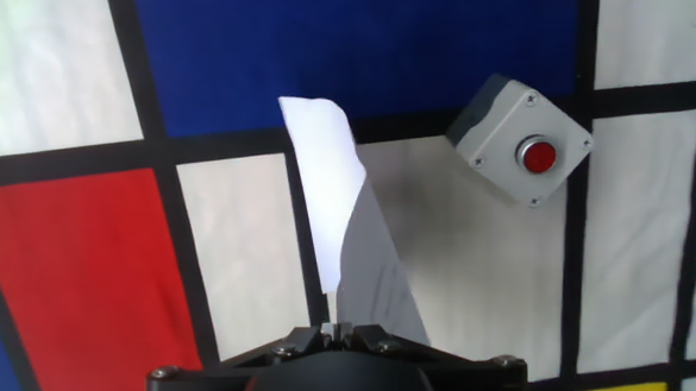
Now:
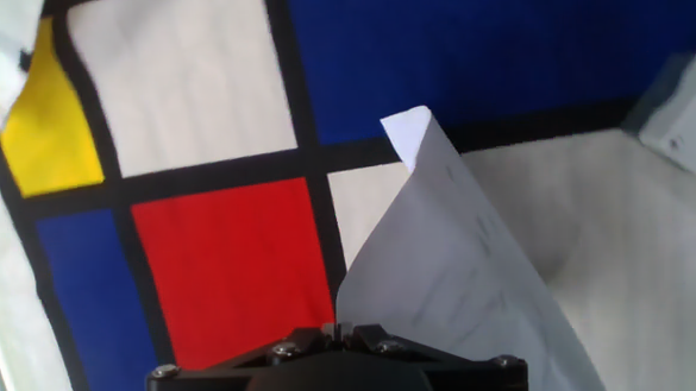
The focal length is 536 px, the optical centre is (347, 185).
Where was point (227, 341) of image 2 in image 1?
[74, 325]
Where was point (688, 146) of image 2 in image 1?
[490, 165]
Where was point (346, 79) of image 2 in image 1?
[195, 74]
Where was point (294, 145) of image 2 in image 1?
[140, 136]
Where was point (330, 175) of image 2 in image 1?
[179, 167]
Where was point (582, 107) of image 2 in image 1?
[415, 115]
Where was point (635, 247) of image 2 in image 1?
[454, 237]
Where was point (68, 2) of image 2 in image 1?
out of view
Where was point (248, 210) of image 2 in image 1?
[92, 200]
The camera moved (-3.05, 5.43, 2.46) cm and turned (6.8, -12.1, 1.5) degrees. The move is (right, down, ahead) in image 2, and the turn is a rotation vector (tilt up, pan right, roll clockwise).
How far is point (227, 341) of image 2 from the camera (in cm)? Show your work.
Same point in image 1: (74, 325)
Lens distortion: small
Corrected for the turn = (74, 325) rotated by (-6.8, 12.1, -1.5) degrees = (202, 387)
Disparity in y = 387 - 341 = 46 px
Pixels from centre = 387 - 185 = 202 px
Depth = (focal length × move down - pixels from centre × move ahead) / disparity = (536 × 5.43 - 202 × 2.46) / 46 = (2910.48 - 496.92) / 46 = 2413.56 / 46 = 52.5 cm
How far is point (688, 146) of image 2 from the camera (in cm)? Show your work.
Same point in image 1: (490, 165)
Lens distortion: small
Corrected for the turn = (490, 165) rotated by (-6.8, 12.1, -1.5) degrees = (621, 224)
Disparity in y = 224 - 146 = 78 px
Pixels from centre = 224 - 185 = 39 px
Depth = (focal length × move down - pixels from centre × move ahead) / disparity = (536 × 5.43 - 39 × 2.46) / 78 = (2910.48 - 95.94) / 78 = 2814.54 / 78 = 36.1 cm
